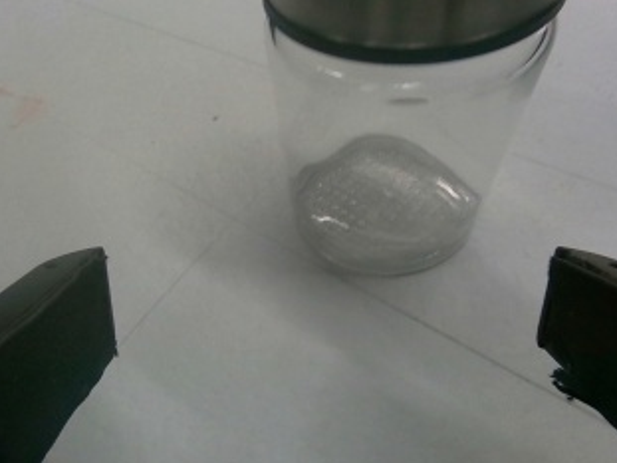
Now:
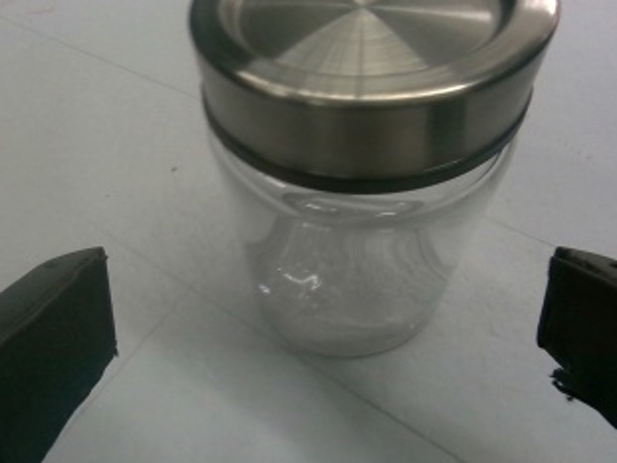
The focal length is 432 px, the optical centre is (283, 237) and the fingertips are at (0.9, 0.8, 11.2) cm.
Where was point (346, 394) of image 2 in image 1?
[385, 307]
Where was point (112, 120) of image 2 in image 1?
[155, 77]
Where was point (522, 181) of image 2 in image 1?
[554, 123]
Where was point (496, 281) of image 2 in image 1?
[529, 210]
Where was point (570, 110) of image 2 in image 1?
[602, 57]
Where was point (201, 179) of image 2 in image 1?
[241, 127]
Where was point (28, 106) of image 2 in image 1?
[76, 67]
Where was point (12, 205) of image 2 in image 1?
[65, 153]
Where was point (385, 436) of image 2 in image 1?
[424, 343]
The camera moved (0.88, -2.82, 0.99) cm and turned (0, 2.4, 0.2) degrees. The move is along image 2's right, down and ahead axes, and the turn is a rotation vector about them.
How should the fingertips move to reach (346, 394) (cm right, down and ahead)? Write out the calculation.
In image 1: (385, 307)
Lens distortion: small
Without the rotation = (385, 307) rotated by (0, -2.4, -0.2) degrees = (366, 306)
Parallax in y = 306 − 394 = -88 px
Pixels from centre = 306 − 237 = 69 px
Depth = (focal length × move down − pixels from centre × move ahead) ÷ parallax = (432 × (-2.82) − 69 × 0.99) ÷ (-88) = (-1218.24 − 68.31) ÷ (-88) = -1286.55 ÷ (-88) = 14.6 cm
Right of the camera = (x − centre x) × depth ÷ focal length = (346 − 283) × 14.6 ÷ 432 = 2.1 cm
Down from the camera = (y − centre y) × depth ÷ focal length = (394 − 237) × 14.6 ÷ 432 = 5.3 cm
Offset = (right, down, depth) − fingertips = (2.1, 5.3, 14.6) − (0.9, 0.8, 11.2) = (1.2, 4.5, 3.4) cm
Is that point where the fingertips would close? no
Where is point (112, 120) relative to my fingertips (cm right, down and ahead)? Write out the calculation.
In image 1: (155, 77)
Lens distortion: small
Without the rotation = (155, 77) rotated by (0, -2.4, -0.2) degrees = (134, 75)
Parallax in y = 75 − 120 = -45 px
Pixels from centre = 75 − 237 = -162 px
Depth = (focal length × move down − pixels from centre × move ahead) ÷ parallax = (432 × (-2.82) − (-162) × 0.99) ÷ (-45) = (-1218.24 − (-160.38)) ÷ (-45) = -1057.86 ÷ (-45) = 23.5 cm
Right of the camera = (x − centre x) × depth ÷ focal length = (112 − 283) × 23.5 ÷ 432 = -9.3 cm
Down from the camera = (y − centre y) × depth ÷ focal length = (120 − 237) × 23.5 ÷ 432 = -6.4 cm
Offset = (right, down, depth) − fingertips = (-9.3, -6.4, 23.5) − (0.9, 0.8, 11.2) = (-10.2, -7.2, 12.3) cm
Is that point where the fingertips would close? no
